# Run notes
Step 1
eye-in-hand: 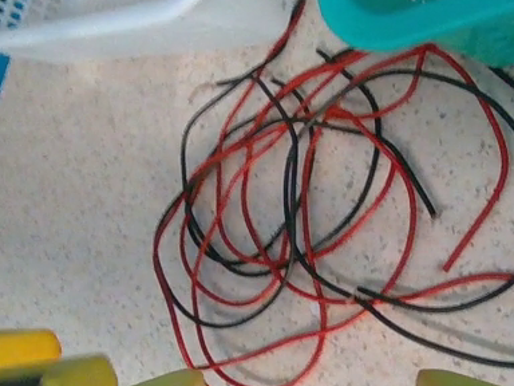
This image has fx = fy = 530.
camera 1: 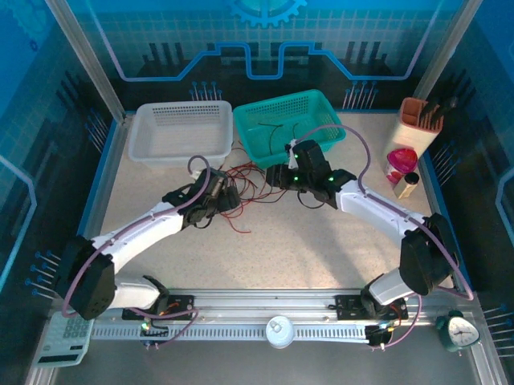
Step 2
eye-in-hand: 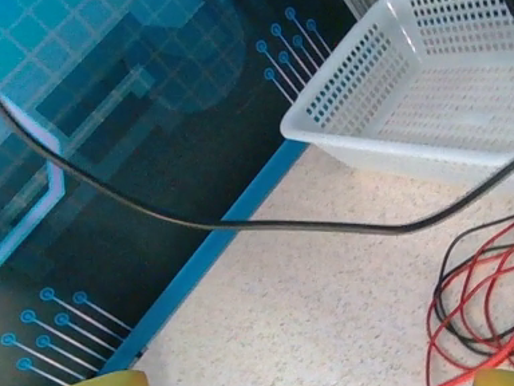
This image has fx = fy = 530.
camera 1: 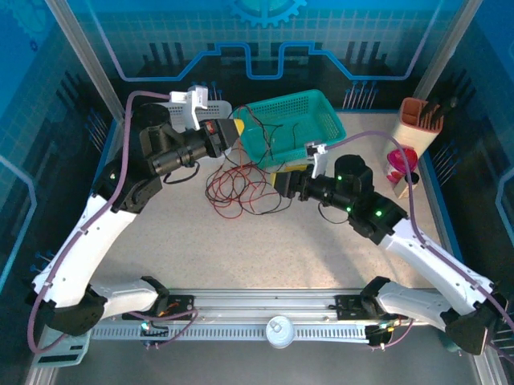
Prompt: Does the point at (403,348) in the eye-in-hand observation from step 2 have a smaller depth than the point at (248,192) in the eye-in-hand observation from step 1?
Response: no

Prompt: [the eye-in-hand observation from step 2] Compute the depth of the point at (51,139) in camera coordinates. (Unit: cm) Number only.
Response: 68.2

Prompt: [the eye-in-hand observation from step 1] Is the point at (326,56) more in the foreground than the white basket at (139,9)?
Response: no

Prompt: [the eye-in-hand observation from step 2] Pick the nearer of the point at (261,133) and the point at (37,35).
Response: point at (37,35)

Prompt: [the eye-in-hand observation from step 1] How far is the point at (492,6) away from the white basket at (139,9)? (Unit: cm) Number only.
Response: 17.7

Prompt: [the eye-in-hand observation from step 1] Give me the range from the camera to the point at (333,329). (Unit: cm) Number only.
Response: 27.4

